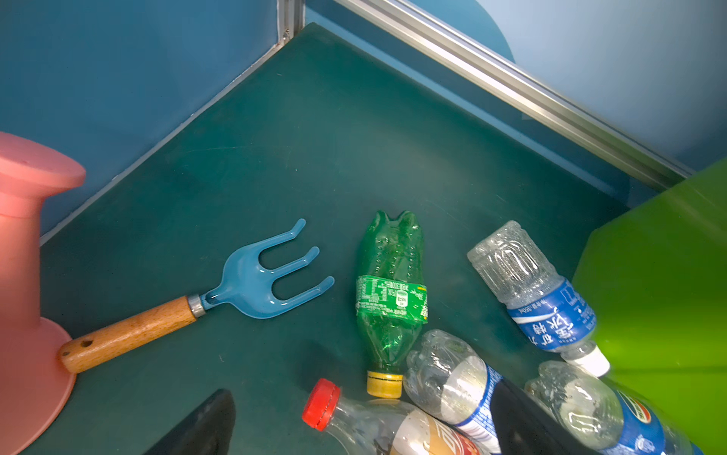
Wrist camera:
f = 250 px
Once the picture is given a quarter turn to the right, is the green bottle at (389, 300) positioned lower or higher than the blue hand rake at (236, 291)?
lower
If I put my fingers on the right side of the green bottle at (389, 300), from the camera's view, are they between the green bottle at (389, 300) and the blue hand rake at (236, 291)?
no
